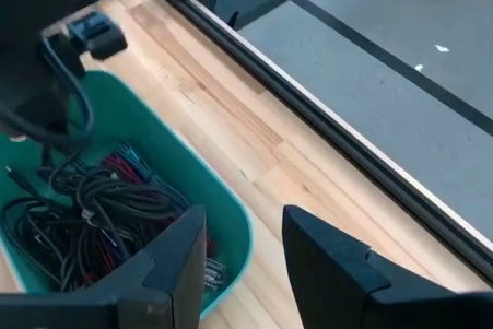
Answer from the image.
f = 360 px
The teal bin seen at 128,122 is positioned to the gripper's left.
Looking down the gripper's axis, the fingertips are behind the teal bin seen at 128,122 by 29.9 centimetres.
